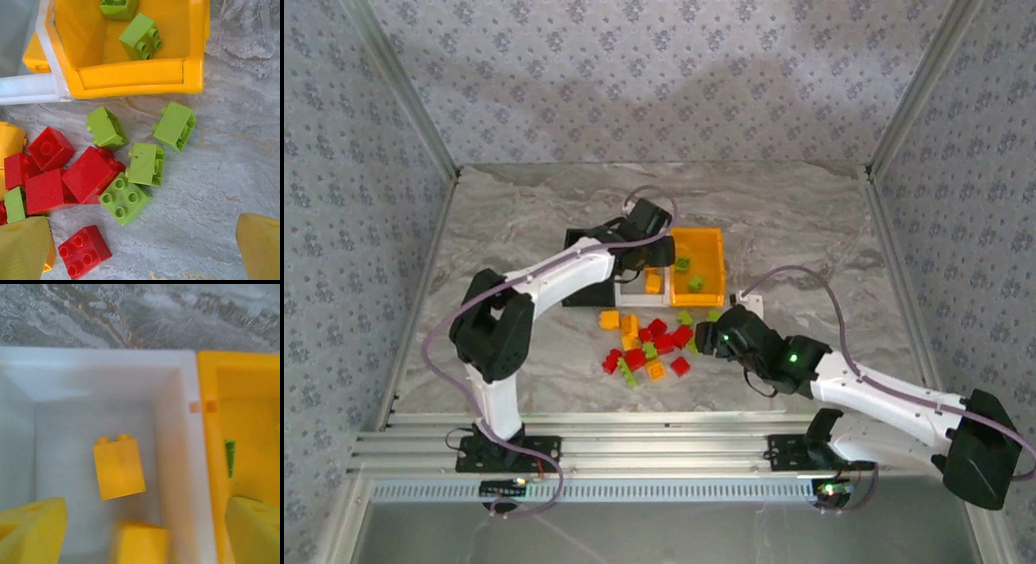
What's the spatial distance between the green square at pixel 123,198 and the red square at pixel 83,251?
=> Approximately 5.4 centimeters
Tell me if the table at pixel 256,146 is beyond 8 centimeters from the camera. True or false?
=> True
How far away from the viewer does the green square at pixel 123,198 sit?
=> Approximately 18.6 centimeters
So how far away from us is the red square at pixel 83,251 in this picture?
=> Approximately 18.6 centimeters
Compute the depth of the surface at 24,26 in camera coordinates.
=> Approximately 29.8 centimeters
